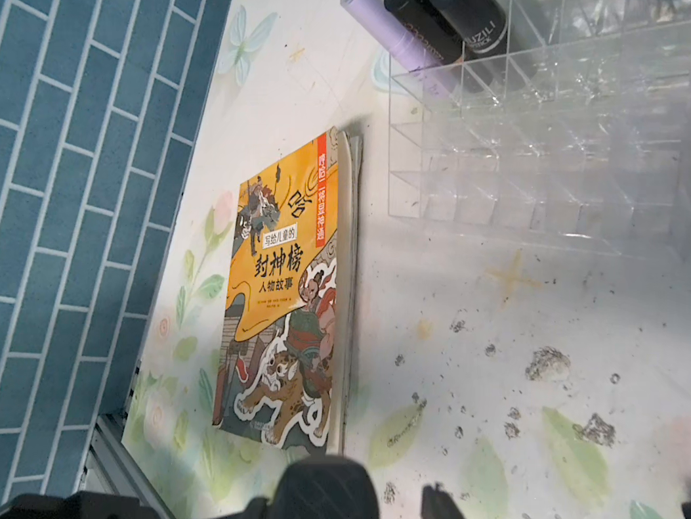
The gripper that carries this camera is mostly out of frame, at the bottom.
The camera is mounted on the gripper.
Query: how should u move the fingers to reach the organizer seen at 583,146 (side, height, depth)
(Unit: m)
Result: 0.130 to the right, 0.032 up, 0.177 forward
